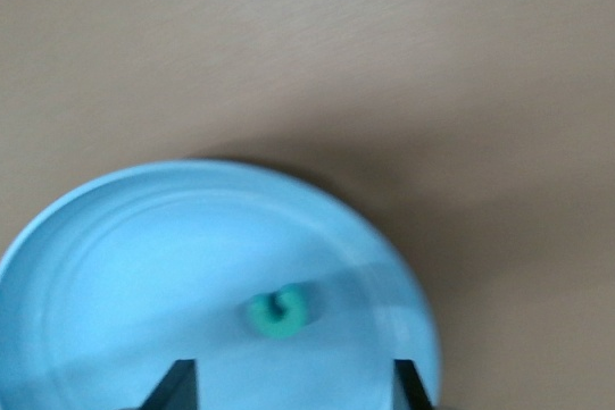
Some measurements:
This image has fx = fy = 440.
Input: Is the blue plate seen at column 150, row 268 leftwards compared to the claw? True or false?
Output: true
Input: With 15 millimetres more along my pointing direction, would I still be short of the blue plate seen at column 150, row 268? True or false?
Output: true
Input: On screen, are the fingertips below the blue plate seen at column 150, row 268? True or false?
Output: true
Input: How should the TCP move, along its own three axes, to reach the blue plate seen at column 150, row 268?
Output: left: 66 millimetres / up: 33 millimetres / forward: 35 millimetres
